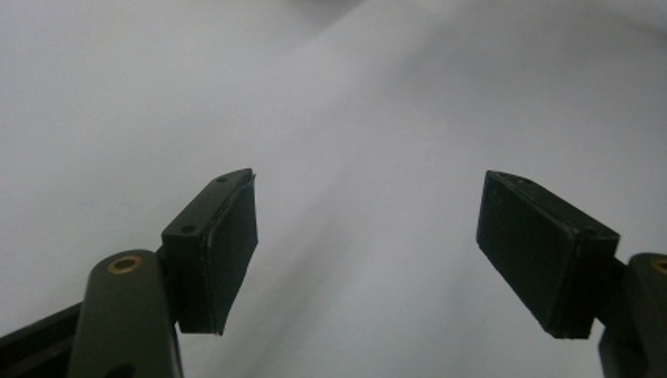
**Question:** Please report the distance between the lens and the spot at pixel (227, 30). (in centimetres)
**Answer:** 22.2cm

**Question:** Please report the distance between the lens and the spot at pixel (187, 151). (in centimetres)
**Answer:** 17.5cm

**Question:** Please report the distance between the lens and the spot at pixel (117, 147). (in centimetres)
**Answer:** 17.0cm

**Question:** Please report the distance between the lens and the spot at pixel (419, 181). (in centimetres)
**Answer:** 19.0cm

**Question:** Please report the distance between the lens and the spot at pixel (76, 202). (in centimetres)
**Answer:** 15.4cm

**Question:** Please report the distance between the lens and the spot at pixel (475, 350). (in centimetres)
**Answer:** 15.2cm

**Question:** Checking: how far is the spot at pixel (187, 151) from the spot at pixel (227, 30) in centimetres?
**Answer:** 9.6cm

